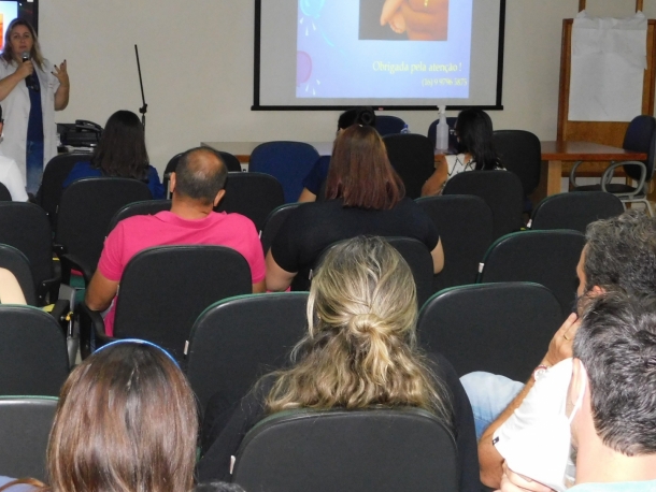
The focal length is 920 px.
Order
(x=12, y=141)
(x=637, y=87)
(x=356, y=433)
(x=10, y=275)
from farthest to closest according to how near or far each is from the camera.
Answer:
(x=637, y=87) > (x=12, y=141) > (x=10, y=275) > (x=356, y=433)

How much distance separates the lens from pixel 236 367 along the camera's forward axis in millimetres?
2461

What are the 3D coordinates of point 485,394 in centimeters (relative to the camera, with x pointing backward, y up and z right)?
(-239, -38, 40)

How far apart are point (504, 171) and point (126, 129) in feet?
6.38

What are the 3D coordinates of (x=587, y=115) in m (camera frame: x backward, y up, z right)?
(-8.34, 1.17, 2.32)

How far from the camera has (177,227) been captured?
321 cm

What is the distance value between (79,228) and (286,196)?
2.08 metres

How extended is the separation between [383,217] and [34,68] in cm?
366

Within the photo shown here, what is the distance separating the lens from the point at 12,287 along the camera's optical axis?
99.3 inches

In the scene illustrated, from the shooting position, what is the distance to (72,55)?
7.28 meters

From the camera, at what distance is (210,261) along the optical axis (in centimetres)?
290

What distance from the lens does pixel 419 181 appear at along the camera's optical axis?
5908mm

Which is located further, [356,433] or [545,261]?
[545,261]

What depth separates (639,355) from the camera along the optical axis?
1216 mm

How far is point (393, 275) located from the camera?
189 cm

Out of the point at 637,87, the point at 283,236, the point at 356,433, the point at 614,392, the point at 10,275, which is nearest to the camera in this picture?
the point at 614,392

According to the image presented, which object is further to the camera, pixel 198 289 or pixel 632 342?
pixel 198 289

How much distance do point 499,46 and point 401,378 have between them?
687 centimetres

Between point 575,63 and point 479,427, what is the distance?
644 cm

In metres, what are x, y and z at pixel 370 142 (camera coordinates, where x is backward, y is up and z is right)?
(-3.33, 0.38, 0.15)

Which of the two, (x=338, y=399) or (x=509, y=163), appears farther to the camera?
(x=509, y=163)

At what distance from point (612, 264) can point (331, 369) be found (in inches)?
35.0

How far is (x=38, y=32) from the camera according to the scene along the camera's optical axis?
7139mm
